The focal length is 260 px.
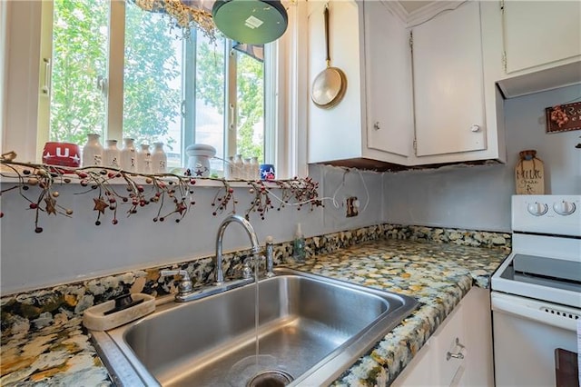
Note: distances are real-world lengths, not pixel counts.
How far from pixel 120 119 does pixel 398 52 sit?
1422 mm

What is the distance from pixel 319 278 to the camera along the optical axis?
1.00m

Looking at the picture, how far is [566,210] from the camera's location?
1198 mm

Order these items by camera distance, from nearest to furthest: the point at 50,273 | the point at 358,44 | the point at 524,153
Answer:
1. the point at 50,273
2. the point at 358,44
3. the point at 524,153

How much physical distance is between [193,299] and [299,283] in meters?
0.40

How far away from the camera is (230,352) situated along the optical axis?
84 centimetres

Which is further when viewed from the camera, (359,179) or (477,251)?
(359,179)

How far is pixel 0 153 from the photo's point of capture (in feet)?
2.10

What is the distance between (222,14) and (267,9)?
0.45 ft

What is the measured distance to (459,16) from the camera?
140 cm

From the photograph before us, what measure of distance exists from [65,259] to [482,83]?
1.83 m

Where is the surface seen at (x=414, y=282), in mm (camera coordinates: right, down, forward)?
(437, 315, 926)

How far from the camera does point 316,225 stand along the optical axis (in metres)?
1.42

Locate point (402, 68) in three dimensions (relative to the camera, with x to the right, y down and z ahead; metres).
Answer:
(0.64, -0.71, 1.49)

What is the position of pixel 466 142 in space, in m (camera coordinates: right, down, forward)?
(0.91, -0.26, 1.36)

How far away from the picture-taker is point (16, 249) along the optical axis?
2.02 feet

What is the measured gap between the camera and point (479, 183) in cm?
160

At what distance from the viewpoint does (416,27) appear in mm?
1523

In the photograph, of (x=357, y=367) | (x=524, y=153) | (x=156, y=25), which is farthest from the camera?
(x=524, y=153)

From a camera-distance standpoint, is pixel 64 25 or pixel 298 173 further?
pixel 298 173

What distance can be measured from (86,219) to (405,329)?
0.86 meters

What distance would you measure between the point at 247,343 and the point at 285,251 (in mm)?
438
